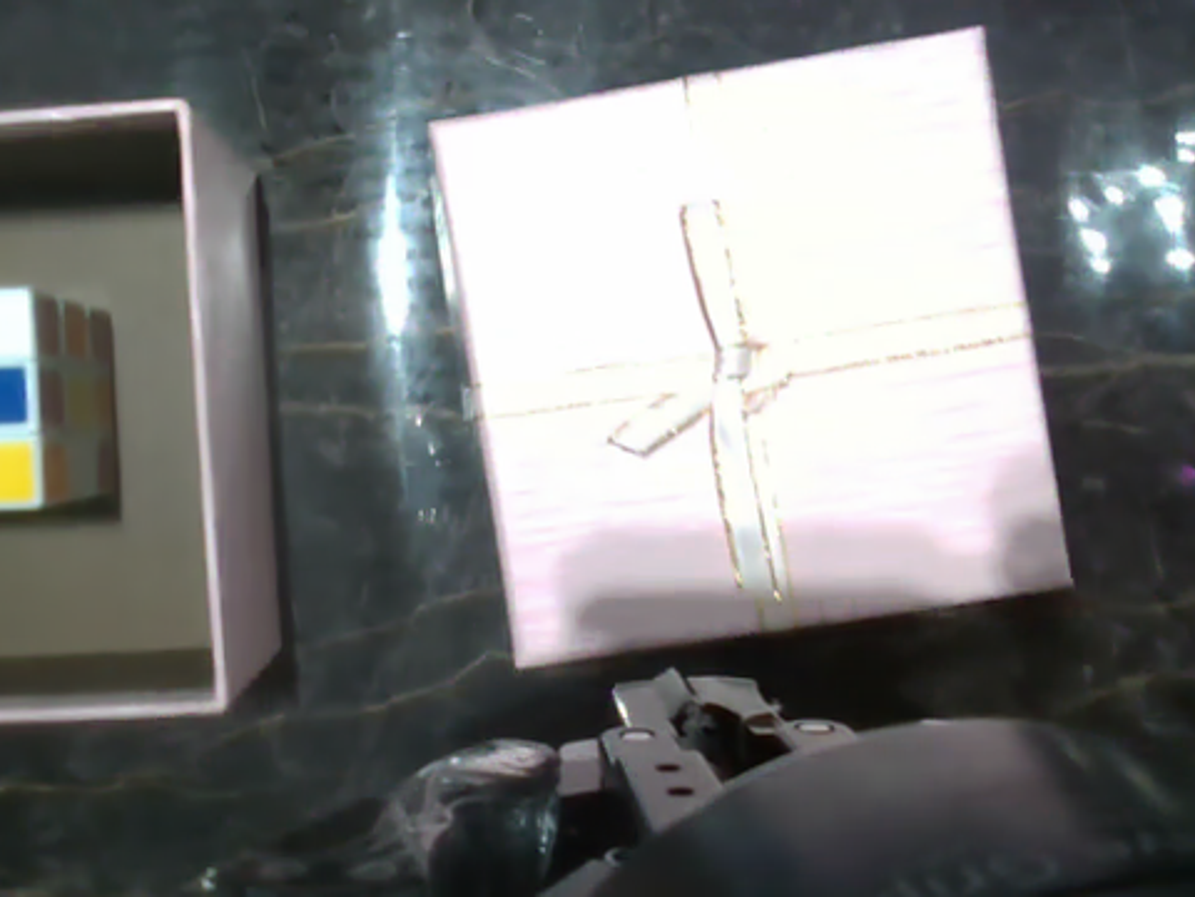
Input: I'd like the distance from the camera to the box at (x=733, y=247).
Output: Close to 30 centimetres.
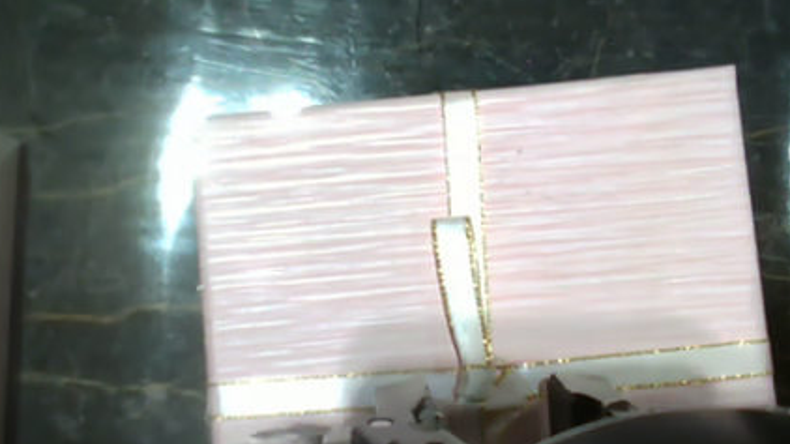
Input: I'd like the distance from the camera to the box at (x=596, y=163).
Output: Close to 23 centimetres.
